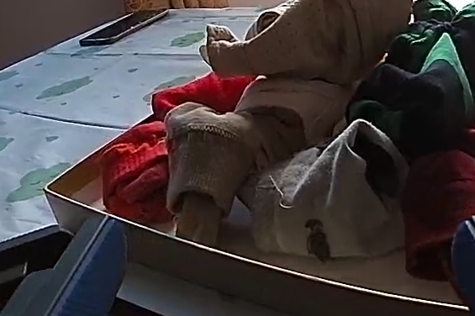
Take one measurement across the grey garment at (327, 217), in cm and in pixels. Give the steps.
Actual span ≈ 5.5 cm
Opposite edges: (324, 147), (330, 257)
Apparent span = √((330 - 324)² + (257 - 147)²) = 110 px
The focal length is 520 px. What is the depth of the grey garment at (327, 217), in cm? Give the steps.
Distance from the camera = focal length · actual span / apparent span = 520 · 5.5 / 110 = 26.0 cm
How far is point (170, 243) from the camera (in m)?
0.248
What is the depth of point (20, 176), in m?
0.416
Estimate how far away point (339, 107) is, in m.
0.328
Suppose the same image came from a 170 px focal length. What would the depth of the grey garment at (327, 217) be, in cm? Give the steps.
Distance from the camera = focal length · actual span / apparent span = 170 · 5.5 / 110 = 8.5 cm
